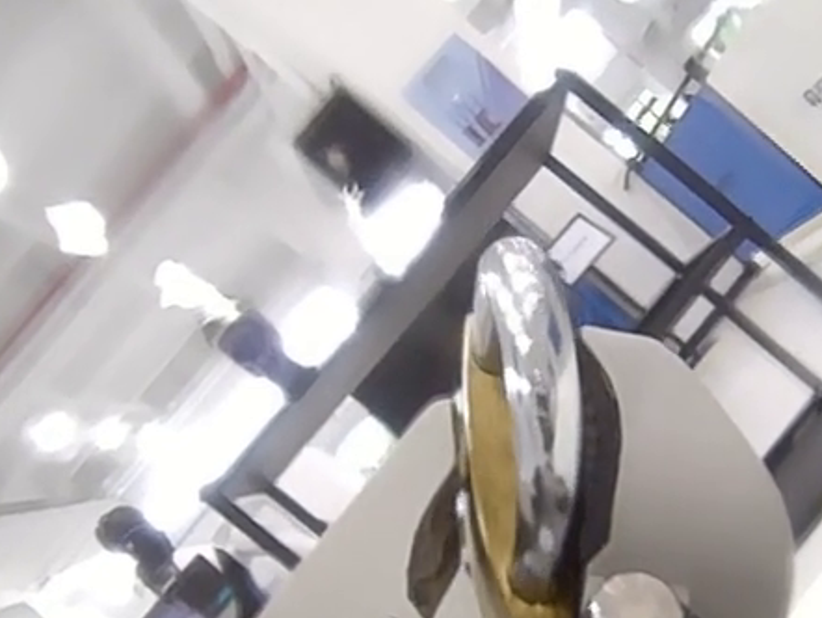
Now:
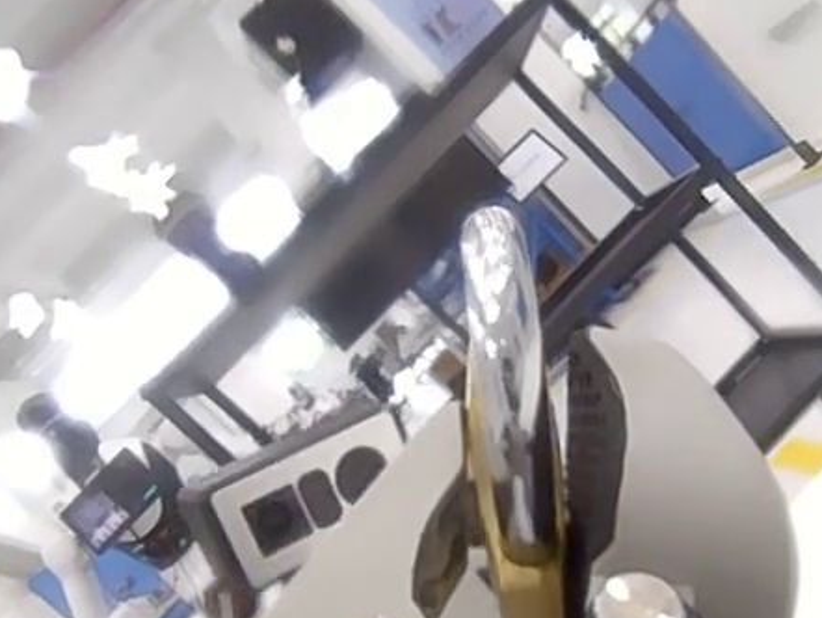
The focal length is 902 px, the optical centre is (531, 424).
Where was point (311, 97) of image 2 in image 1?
[366, 207]
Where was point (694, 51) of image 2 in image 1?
[731, 123]
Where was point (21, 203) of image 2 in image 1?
[101, 331]
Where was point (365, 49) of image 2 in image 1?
[414, 156]
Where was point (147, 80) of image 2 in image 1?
[213, 206]
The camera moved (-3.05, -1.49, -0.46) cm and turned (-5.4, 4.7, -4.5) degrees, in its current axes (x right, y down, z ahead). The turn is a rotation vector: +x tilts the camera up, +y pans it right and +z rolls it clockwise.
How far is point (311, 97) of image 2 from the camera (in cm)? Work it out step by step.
In image 1: (366, 207)
Lens distortion: small
Corrected for the turn = (366, 207) rotated by (5.4, -4.7, 4.5) degrees = (304, 94)
Disparity in x = 304 - 311 = -7 px, too small to triangulate
Depth ≈ 419.3 cm
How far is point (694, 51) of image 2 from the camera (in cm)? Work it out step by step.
In image 1: (731, 123)
Lens distortion: small
Corrected for the turn = (731, 123) rotated by (5.4, -4.7, 4.5) degrees = (687, 45)
Disparity in x = 687 - 694 = -7 px, too small to triangulate
Depth ≈ 406.8 cm
